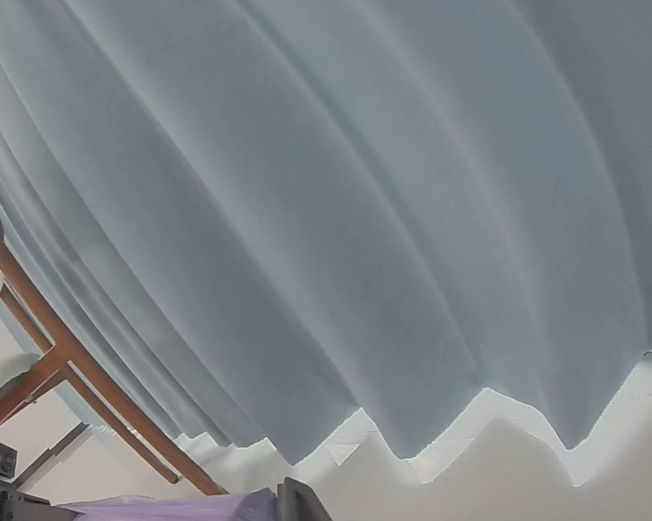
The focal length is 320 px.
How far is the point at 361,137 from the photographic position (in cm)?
30.5

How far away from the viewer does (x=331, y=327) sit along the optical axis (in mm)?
317

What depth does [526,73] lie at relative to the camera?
0.191m

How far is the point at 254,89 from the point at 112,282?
42.0cm

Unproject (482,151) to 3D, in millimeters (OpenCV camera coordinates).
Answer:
(98, -70, 195)

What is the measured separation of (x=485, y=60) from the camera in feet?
0.599

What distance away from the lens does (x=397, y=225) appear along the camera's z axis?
326 mm

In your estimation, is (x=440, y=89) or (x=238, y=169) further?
(x=238, y=169)

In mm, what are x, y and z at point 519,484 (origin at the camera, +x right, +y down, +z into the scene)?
(201, 208, 249)

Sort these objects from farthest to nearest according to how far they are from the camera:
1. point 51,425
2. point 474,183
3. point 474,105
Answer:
1. point 51,425
2. point 474,183
3. point 474,105

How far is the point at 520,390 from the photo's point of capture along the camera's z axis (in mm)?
316

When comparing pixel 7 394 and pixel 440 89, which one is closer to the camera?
pixel 440 89

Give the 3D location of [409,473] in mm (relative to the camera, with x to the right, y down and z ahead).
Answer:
(110, 255, 341)

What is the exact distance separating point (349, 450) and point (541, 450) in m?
0.277

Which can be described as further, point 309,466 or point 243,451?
point 243,451

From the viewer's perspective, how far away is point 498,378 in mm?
334

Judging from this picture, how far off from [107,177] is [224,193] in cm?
22.6

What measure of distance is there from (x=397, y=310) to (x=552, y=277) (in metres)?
0.152

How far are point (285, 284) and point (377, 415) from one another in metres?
0.183

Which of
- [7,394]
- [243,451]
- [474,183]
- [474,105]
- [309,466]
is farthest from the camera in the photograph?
[243,451]

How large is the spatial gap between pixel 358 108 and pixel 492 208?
0.461 feet

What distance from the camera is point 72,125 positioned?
0.372 meters

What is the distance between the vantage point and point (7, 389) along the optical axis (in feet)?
0.916
